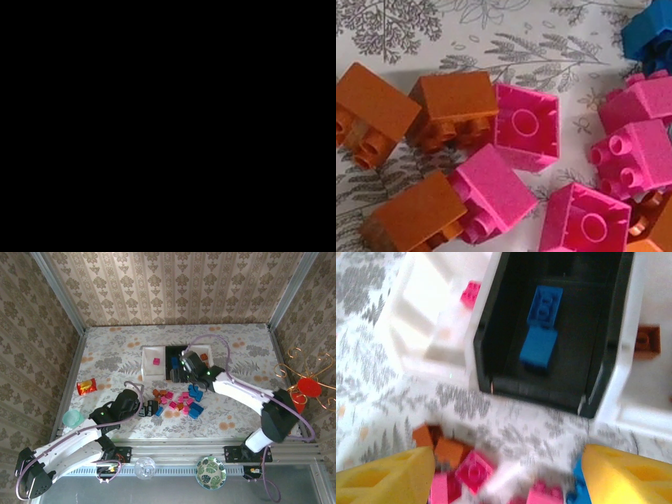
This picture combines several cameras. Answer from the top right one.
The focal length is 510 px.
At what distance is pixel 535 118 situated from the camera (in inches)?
9.11

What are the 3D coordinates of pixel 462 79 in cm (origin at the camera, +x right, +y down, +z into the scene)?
(-1.8, -1.9, 21.0)

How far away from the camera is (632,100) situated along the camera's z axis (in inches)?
10.06

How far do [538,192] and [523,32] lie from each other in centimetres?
8.8

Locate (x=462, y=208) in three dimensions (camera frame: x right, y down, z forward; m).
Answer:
(-0.016, 0.031, 0.187)

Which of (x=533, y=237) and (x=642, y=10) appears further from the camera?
(x=642, y=10)

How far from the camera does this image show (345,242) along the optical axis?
0.633 ft

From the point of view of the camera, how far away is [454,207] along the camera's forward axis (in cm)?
18.6

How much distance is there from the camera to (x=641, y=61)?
12.03 inches

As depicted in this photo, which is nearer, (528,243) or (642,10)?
(528,243)

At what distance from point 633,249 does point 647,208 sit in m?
0.021

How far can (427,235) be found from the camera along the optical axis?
177 millimetres

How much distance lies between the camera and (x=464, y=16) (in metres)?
0.265

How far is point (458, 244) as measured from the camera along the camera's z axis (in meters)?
0.214

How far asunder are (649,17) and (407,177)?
159 millimetres

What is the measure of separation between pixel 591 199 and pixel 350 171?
106 millimetres

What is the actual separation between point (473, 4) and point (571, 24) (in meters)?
0.059

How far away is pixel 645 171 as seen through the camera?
0.236m

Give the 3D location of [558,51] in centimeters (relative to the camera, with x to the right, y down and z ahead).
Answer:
(2.8, -3.9, 28.4)

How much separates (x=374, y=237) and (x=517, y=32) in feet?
0.459
